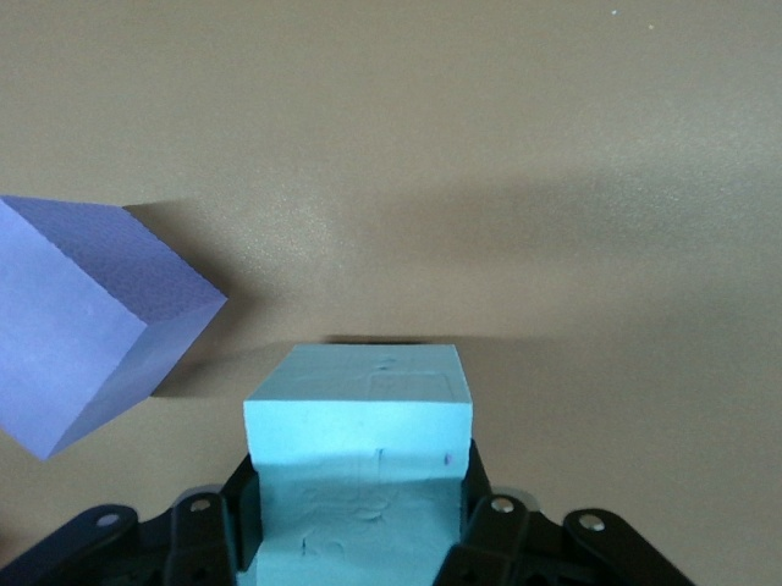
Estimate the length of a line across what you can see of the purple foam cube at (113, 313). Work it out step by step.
True size ≈ 8.2 cm
Endpoints: (113, 206), (113, 418)
Apparent size = 418 - 206 = 212 px
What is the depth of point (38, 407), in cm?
14.9
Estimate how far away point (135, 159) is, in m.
0.20
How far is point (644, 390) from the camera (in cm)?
19.5
